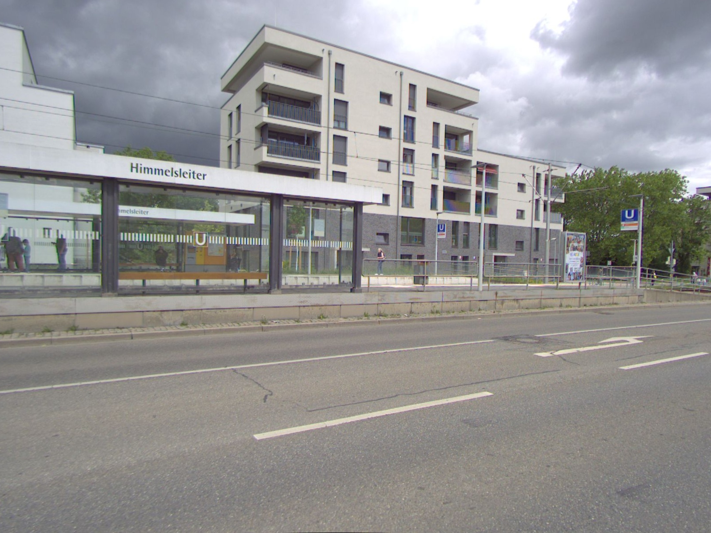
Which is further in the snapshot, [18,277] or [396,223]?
[396,223]

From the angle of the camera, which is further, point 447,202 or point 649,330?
point 447,202

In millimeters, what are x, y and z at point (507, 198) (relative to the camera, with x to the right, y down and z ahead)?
(16555, -7157, 48390)

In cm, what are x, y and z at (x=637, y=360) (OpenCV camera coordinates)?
(470, 152, 747)

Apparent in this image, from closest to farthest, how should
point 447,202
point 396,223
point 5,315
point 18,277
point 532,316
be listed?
point 5,315 < point 532,316 < point 18,277 < point 396,223 < point 447,202

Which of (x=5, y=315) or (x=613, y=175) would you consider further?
(x=613, y=175)

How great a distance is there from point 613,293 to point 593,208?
60658 millimetres

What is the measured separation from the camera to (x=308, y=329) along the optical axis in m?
10.1

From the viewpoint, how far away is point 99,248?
8.53 m

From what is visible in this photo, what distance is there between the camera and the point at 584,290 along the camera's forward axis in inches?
694

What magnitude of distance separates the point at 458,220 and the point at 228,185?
3738 cm

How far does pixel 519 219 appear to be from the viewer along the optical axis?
163 ft

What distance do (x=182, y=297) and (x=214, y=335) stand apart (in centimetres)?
116

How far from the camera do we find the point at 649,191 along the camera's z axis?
6974 centimetres

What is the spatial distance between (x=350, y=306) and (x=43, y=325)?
267 inches

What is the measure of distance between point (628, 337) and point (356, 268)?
6.48 m

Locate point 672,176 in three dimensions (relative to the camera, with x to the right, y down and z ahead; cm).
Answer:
(4799, -1314, 6820)

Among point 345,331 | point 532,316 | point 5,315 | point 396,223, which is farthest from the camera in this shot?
point 396,223

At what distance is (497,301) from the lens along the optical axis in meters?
14.8

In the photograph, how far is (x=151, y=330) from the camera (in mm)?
8695

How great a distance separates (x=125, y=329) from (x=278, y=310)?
11.0ft

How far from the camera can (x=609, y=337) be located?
9907 mm

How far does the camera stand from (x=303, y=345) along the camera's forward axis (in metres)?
8.28
